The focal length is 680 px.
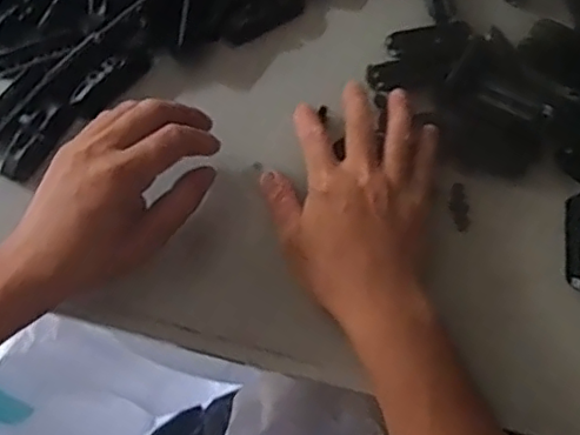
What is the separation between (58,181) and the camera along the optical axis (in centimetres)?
42.6

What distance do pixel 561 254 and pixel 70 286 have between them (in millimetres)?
329

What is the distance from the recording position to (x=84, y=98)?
0.511 metres

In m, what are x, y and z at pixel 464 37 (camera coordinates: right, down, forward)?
(0.143, -0.149, 0.530)

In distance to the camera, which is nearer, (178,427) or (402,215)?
(402,215)

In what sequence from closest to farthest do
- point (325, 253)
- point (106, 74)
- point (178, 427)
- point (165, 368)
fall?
point (325, 253) < point (106, 74) < point (165, 368) < point (178, 427)

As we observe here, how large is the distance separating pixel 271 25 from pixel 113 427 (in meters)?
0.427

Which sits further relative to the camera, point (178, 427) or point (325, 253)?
point (178, 427)

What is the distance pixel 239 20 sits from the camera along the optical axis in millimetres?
535

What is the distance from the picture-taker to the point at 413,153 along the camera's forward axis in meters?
0.475

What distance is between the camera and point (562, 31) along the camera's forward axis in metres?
0.525

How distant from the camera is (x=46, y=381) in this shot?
0.656 m

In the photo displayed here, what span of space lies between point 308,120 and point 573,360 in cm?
24.5

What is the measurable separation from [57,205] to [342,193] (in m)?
0.177

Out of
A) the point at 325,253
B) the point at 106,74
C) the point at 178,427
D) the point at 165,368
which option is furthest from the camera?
the point at 178,427

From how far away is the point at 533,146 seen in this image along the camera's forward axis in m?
0.490

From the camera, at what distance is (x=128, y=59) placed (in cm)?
52.6

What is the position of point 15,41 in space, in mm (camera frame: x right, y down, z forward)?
(-212, -139, 529)

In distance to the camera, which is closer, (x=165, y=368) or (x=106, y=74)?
(x=106, y=74)

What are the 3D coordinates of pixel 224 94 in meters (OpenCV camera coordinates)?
(-0.050, -0.098, 0.524)

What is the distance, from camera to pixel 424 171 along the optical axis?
470mm

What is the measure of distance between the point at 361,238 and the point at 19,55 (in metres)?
0.303

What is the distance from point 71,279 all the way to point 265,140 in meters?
0.170
